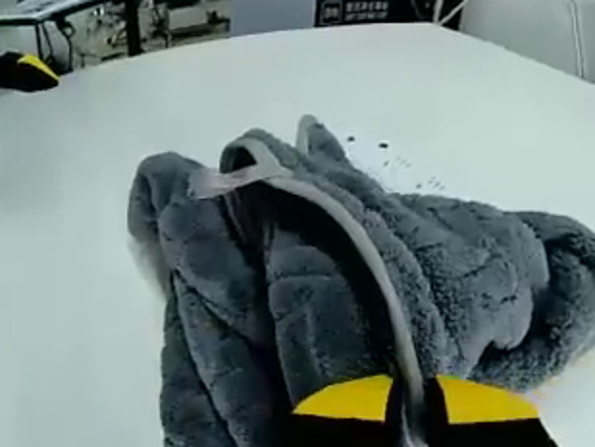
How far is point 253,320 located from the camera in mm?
169

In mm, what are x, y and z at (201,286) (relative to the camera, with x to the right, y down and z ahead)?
(-46, 30, 187)

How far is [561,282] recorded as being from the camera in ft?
0.558

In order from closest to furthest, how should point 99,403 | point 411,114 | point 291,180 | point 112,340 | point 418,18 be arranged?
point 291,180 < point 99,403 < point 112,340 < point 411,114 < point 418,18

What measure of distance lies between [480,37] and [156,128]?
2.806 m

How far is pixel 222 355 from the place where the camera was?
166 millimetres

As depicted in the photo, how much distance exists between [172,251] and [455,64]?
63.6cm

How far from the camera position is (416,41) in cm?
76.9

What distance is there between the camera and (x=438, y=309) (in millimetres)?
135

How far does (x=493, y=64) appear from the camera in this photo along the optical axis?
26.60 inches

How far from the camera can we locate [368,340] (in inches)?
4.79

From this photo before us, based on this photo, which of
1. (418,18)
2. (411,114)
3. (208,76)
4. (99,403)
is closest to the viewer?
(99,403)

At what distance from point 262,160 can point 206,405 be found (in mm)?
108

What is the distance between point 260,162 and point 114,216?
0.665ft

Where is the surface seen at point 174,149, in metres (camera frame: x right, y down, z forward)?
(-0.127, -0.070, 0.394)

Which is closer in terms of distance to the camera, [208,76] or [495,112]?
[495,112]

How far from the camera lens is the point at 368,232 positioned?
13.3 centimetres

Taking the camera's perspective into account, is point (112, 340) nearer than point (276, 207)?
No

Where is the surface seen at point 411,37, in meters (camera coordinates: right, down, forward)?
(0.235, -0.410, 0.800)

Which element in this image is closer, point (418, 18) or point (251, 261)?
point (251, 261)

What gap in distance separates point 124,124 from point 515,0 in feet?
8.945

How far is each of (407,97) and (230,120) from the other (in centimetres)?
23.4

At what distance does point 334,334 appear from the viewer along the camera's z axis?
127 millimetres
